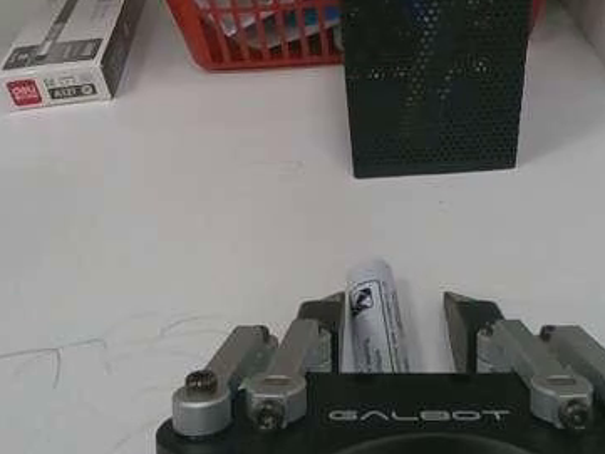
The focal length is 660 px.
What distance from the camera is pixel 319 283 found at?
24.6 cm

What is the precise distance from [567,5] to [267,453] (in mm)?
353

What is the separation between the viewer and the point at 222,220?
0.918ft

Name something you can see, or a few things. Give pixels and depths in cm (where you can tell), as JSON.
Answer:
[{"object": "white pen", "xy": [372, 312], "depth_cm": 21.4}, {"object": "black mesh pen cup", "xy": [436, 36]}, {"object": "small white box", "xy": [76, 36], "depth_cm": 37.8}]

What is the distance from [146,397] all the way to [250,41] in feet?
0.69

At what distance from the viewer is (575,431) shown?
11.9 cm

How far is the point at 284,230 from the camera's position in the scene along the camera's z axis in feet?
0.89

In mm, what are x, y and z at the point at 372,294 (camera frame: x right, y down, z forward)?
(24, 22, 219)

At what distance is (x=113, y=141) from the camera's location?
0.33 metres

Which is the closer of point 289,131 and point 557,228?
point 557,228

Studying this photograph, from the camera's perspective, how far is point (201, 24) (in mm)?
348

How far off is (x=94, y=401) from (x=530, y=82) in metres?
0.25

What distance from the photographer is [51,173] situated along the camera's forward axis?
320mm

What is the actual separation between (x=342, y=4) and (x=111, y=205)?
0.14 meters

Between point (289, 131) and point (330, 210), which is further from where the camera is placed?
point (289, 131)

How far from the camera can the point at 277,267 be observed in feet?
0.84

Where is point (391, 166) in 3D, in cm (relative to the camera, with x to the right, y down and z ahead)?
(3.9, -2.6, 28.2)
